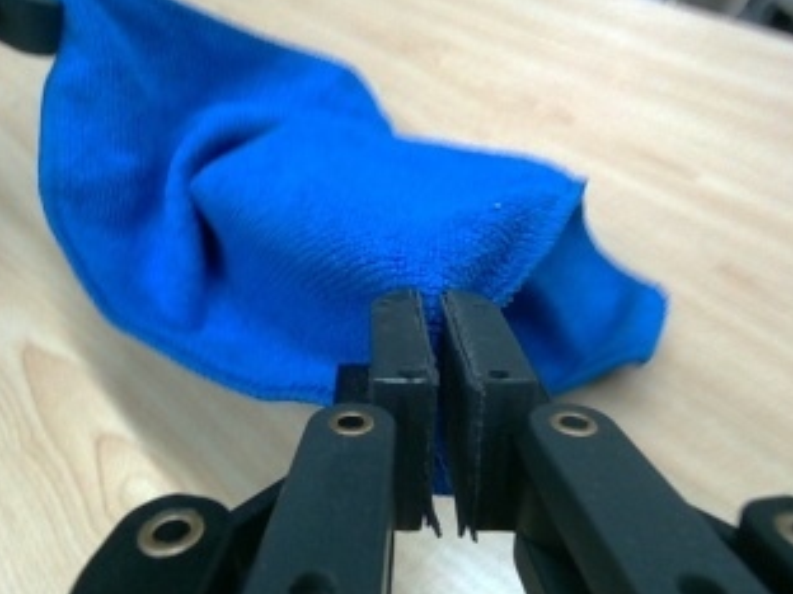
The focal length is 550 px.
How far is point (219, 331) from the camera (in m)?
0.19
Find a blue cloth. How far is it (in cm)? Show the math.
Pixel: (247, 209)
Endpoints: (42, 132), (632, 359)
Size in the image = sqrt((632 - 42)**2 + (359 - 132)**2) = 632 px
Physical size ~ 20.8 cm
Depth = focal length * physical size / size in the image = 550 * 20.8 / 632 = 18.1 cm
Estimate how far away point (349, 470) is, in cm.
6.1
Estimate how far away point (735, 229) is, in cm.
25.1
